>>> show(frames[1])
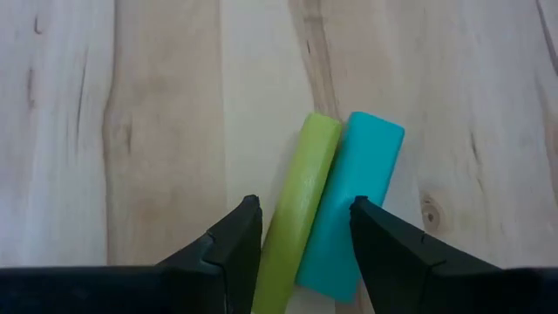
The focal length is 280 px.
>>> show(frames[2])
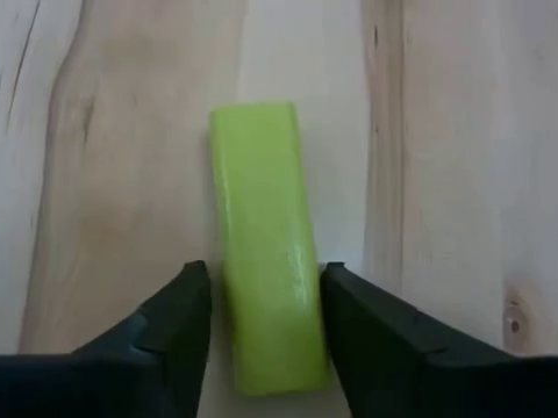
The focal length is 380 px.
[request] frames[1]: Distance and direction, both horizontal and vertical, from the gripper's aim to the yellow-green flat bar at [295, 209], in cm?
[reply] left 0.4, then down 0.0
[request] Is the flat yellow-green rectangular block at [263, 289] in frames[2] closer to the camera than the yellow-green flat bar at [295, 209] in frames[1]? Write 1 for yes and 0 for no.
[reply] 1
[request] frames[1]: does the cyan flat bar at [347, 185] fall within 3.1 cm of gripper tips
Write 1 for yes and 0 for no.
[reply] 1
